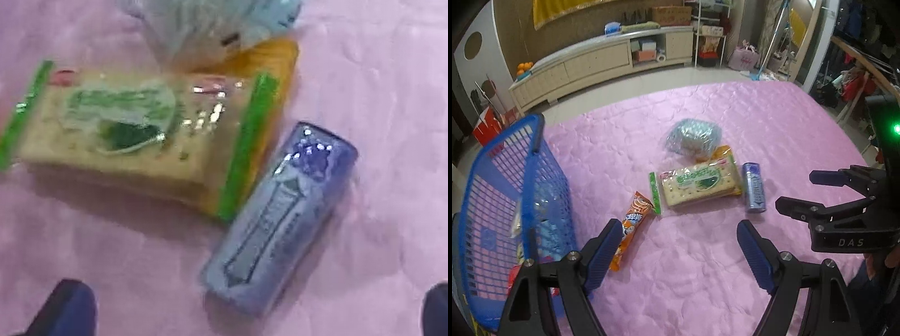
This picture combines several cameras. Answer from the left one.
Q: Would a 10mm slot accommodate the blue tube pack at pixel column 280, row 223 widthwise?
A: no
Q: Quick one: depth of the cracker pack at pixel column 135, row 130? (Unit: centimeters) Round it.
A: about 20cm
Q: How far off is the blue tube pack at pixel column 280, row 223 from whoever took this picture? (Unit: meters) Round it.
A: about 0.18m
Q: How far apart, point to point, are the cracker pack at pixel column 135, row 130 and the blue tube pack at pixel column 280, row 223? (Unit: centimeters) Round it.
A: about 7cm
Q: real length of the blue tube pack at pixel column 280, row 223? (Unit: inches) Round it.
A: about 3in
